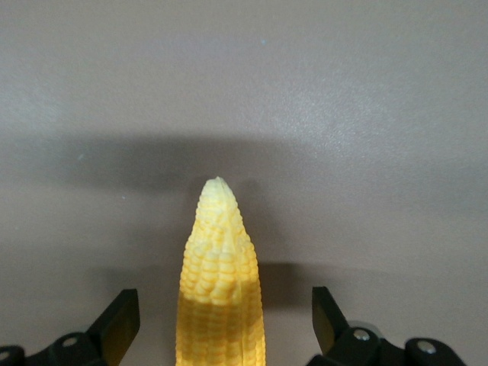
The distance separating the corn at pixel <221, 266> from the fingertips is 4 centimeters.
